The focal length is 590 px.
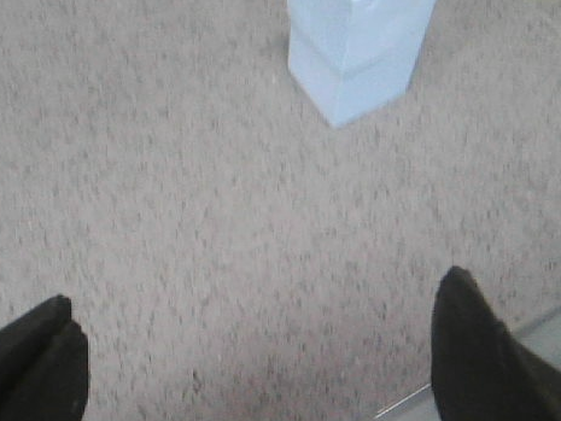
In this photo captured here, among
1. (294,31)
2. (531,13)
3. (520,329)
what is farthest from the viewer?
(531,13)

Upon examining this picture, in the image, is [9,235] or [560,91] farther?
[560,91]

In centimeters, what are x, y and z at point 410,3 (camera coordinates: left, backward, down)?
(-7.0, -32.2, -11.2)

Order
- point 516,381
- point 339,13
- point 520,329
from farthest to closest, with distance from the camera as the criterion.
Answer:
1. point 520,329
2. point 339,13
3. point 516,381

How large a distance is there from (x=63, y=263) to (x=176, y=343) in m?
0.084

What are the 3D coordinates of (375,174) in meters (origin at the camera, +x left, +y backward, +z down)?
(-0.061, -0.380, -0.023)

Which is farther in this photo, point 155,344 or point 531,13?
point 531,13

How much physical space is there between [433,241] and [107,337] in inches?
7.80

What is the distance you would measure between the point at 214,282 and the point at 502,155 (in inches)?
8.03

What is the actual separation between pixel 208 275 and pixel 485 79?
9.33 inches

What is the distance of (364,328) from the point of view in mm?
335

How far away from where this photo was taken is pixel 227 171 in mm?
379

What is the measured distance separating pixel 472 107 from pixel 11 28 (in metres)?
0.332

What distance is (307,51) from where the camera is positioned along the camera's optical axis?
1.215 feet

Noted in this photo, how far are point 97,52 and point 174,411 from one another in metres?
0.255

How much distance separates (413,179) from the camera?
37.9 centimetres

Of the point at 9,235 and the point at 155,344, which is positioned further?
the point at 9,235

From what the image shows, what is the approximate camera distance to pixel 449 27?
0.438 m

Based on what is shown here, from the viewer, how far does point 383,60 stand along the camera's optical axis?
1.171 ft

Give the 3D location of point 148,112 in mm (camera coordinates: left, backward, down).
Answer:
(89, -398, -66)

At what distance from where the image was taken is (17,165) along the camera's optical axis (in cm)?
37.7

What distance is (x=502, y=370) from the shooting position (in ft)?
0.287

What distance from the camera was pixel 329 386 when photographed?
32.0cm
